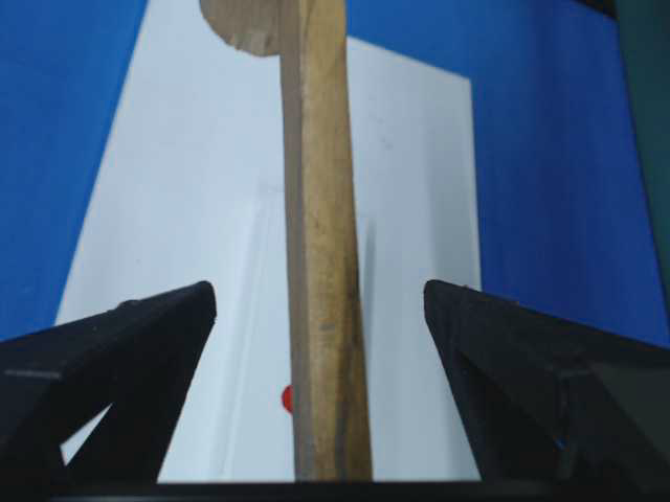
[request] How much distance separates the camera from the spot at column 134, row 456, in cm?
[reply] 12.0cm.
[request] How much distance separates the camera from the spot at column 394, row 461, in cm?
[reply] 33.5cm.
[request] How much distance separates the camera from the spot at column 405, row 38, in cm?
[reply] 47.8cm.
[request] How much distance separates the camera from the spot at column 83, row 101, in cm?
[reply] 35.4cm.
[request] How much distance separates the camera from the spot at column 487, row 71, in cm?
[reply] 48.9cm.
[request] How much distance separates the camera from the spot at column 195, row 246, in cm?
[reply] 34.3cm.
